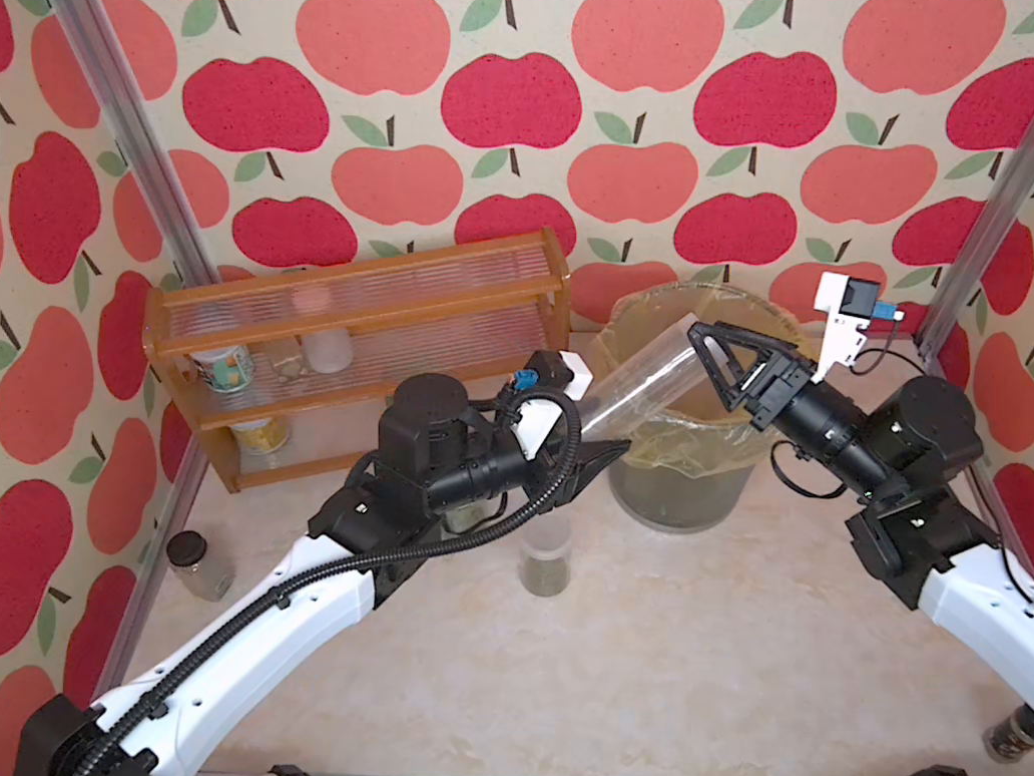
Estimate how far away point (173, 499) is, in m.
1.084
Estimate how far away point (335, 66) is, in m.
0.932
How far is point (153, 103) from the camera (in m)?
0.950
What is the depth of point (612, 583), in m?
0.952
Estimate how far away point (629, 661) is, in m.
0.892
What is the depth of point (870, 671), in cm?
88.0
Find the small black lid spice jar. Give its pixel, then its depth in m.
(211, 578), 0.910 m
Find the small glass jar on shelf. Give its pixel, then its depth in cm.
(292, 374), 96.5 cm
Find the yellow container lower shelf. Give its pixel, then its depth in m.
(260, 437), 1.038 m
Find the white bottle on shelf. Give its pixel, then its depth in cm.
(330, 351), 96.9 cm
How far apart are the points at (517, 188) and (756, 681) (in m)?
0.731
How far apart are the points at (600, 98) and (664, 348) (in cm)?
47.7
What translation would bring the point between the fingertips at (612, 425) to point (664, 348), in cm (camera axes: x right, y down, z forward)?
4.2, -7.0, -3.9
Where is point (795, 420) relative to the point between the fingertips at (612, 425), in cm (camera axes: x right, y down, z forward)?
14.4, -0.6, -8.1
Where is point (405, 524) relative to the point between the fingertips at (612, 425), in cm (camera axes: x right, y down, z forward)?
-17.1, 7.2, -13.6
